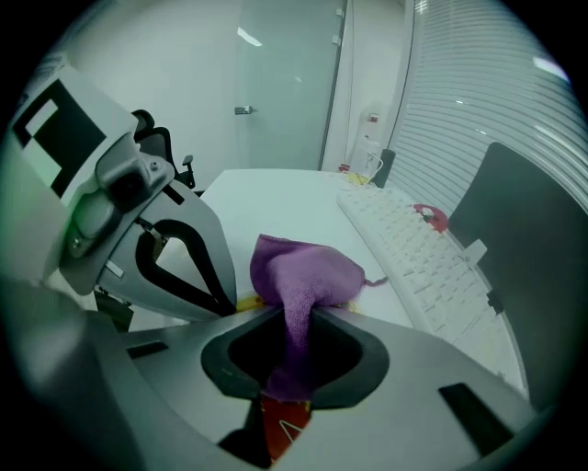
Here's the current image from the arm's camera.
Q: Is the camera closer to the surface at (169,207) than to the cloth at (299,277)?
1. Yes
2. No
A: 1
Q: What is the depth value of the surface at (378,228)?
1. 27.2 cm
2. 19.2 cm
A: 2
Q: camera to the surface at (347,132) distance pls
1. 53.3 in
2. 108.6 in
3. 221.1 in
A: 1
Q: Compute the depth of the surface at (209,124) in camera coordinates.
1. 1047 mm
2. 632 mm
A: 1
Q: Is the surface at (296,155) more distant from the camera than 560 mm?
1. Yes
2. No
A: 1
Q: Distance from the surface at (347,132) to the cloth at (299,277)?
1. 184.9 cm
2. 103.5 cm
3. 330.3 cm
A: 1
